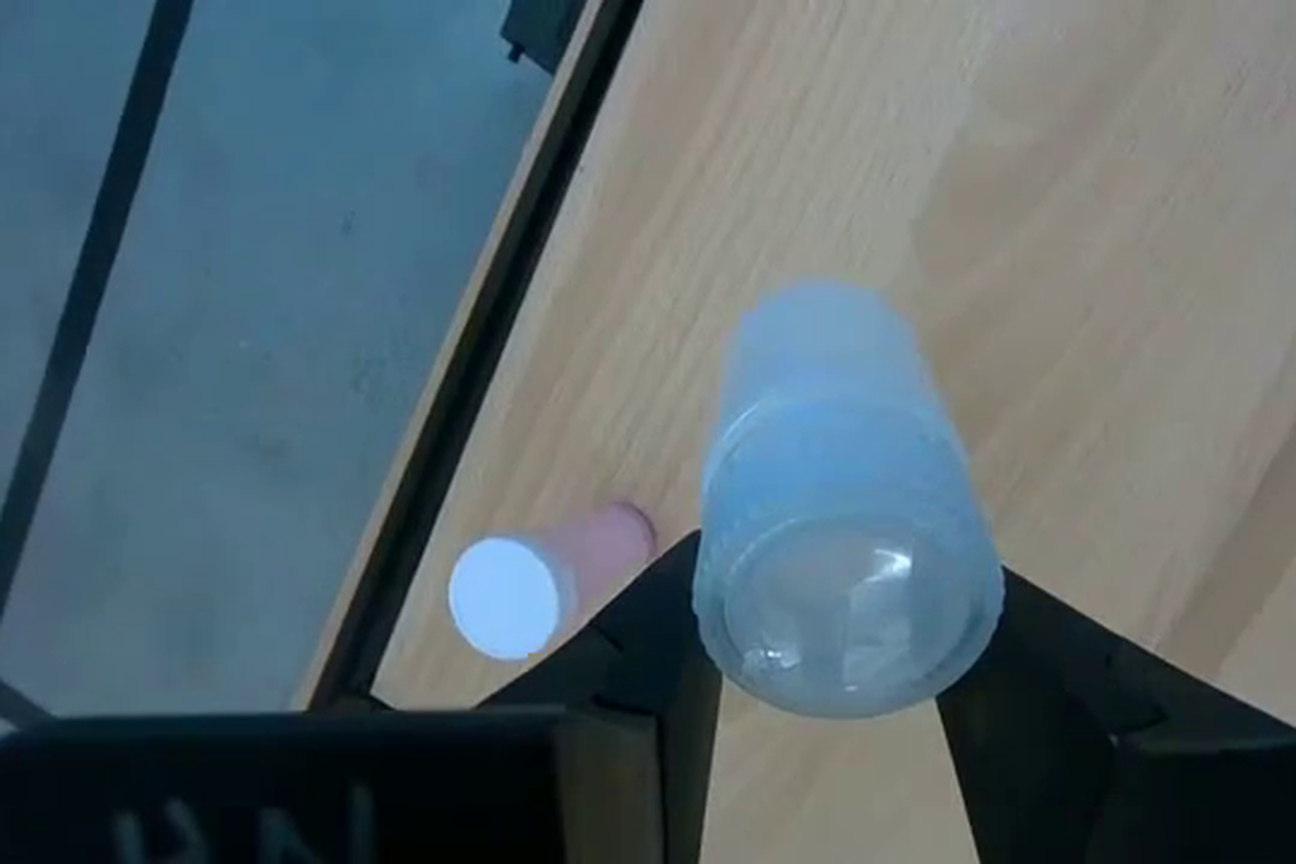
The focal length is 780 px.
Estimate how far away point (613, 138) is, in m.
0.21
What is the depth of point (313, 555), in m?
1.35
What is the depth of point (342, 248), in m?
1.29
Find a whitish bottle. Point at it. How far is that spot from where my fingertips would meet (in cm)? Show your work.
Where the fingertips would meet: pixel (837, 575), depth ≈ 11.0 cm
Whitish bottle: pixel (836, 519), depth ≈ 7.2 cm
Ahead = object depth − fingertip depth = 7.2 − 11.0 = -3.8 cm
Right of the fingertips ≈ -0.4 cm
Down from the fingertips ≈ -1.2 cm
Straight-line distance = √(ahead² + right² + down²) = √((-3.8)² + (-0.4)² + (-1.2)²) = 4.0 cm
